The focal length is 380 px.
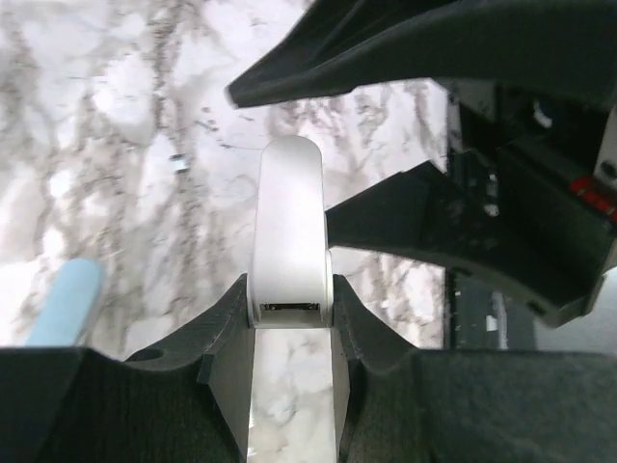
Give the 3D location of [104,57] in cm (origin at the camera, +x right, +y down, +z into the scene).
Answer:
(-16.1, -13.9, 29.0)

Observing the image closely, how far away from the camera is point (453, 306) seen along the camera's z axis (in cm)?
39.3

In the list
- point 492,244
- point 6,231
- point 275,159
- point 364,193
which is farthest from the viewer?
point 6,231

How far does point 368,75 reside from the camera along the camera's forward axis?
4.29 inches

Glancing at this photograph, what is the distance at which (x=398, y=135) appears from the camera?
42.6 cm

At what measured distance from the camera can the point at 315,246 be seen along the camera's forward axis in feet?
0.371

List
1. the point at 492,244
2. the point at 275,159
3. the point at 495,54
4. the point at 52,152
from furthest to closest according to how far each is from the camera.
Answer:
1. the point at 52,152
2. the point at 492,244
3. the point at 275,159
4. the point at 495,54

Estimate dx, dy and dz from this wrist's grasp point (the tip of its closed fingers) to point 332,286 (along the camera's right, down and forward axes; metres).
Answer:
(0.013, -0.003, -0.035)

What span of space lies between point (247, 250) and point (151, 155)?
0.334 feet

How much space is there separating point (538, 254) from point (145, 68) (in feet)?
1.012

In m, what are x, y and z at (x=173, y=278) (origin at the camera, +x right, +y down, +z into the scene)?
(-0.098, 0.030, 0.268)

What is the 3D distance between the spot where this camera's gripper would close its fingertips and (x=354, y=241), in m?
0.049

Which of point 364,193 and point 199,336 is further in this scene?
point 364,193

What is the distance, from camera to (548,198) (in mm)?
131

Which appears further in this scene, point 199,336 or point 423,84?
point 423,84

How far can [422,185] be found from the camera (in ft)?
0.633

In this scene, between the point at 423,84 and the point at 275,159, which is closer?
the point at 275,159

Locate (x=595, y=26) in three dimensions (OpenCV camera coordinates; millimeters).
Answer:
(52, -38, 68)

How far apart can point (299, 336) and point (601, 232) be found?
10.0 centimetres

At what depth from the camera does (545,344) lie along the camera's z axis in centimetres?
43.6

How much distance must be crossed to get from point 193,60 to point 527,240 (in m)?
0.301

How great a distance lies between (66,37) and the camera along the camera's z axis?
281mm

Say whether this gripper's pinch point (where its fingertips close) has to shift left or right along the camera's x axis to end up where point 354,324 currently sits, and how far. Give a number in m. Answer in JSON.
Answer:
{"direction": "right", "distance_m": 0.017}

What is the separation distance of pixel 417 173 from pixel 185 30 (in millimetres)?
261

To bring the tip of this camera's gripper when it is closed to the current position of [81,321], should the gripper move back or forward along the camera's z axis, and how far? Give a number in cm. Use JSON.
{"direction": "forward", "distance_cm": 5.5}

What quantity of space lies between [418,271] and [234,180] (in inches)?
7.94

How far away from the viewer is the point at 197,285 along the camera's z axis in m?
0.274
